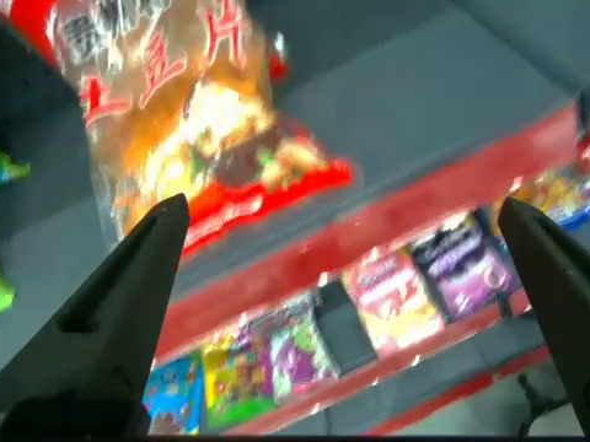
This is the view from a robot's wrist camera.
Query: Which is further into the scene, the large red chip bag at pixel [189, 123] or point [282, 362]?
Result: point [282, 362]
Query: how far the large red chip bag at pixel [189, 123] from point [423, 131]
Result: around 0.161 meters
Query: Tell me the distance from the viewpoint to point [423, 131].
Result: around 0.287 meters
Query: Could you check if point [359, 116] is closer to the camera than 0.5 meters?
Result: yep
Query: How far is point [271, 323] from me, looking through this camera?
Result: around 0.658 meters
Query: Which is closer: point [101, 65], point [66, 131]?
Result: point [101, 65]
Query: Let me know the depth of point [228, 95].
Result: around 0.261 meters
